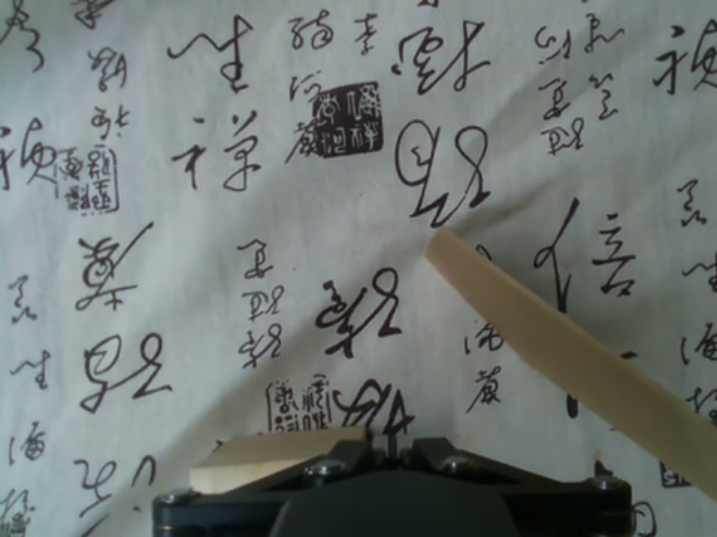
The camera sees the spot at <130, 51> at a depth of 31.0 centimeters.
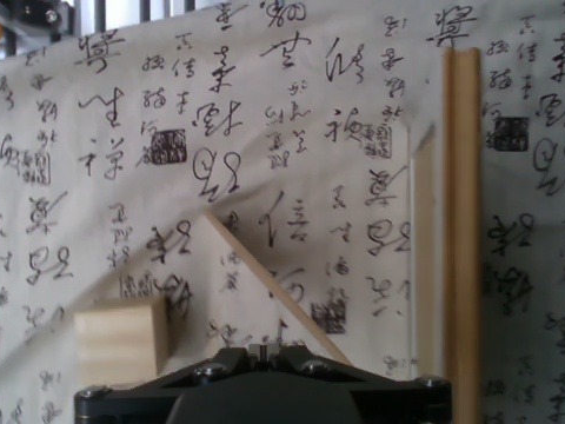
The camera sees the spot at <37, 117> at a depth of 46.0 centimeters.
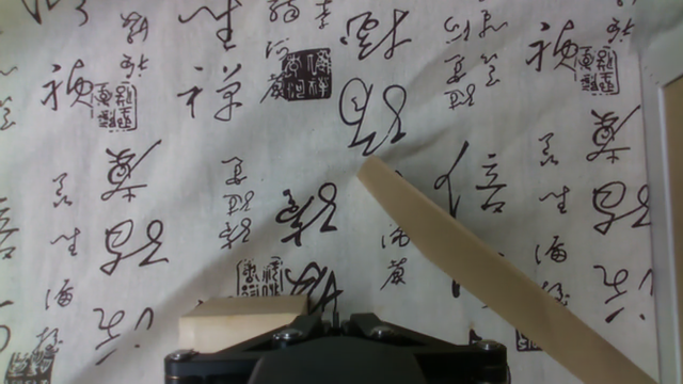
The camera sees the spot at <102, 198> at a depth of 29.1 centimeters.
